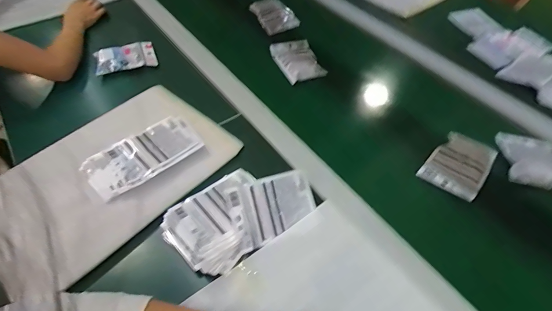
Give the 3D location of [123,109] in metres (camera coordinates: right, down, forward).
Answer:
(-0.297, -0.088, 0.652)

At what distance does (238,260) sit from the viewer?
1.596ft

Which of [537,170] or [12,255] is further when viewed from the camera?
[537,170]

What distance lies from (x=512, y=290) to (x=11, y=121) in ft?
3.85

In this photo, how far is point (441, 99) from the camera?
0.71 meters

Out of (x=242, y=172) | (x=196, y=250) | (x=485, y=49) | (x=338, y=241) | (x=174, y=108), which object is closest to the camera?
(x=196, y=250)

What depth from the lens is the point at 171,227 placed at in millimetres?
505

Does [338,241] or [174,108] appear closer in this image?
[338,241]

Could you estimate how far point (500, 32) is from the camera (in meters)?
0.89

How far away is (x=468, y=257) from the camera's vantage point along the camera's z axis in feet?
2.41

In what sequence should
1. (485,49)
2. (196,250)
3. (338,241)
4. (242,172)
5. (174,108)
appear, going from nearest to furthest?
(196,250), (338,241), (242,172), (174,108), (485,49)

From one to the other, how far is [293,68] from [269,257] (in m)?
0.44

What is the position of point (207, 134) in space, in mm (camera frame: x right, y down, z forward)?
(-126, -38, 620)

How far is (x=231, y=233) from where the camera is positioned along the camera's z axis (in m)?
0.49

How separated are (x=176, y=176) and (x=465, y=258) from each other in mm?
637

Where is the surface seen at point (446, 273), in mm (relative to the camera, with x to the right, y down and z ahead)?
(378, 261, 744)

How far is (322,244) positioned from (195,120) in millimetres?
331

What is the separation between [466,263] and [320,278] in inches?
16.80

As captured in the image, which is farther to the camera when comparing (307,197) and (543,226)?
(543,226)

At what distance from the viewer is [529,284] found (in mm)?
672

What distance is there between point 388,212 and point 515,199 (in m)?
0.26

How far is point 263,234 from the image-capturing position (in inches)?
19.97

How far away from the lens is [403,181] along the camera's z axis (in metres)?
0.77
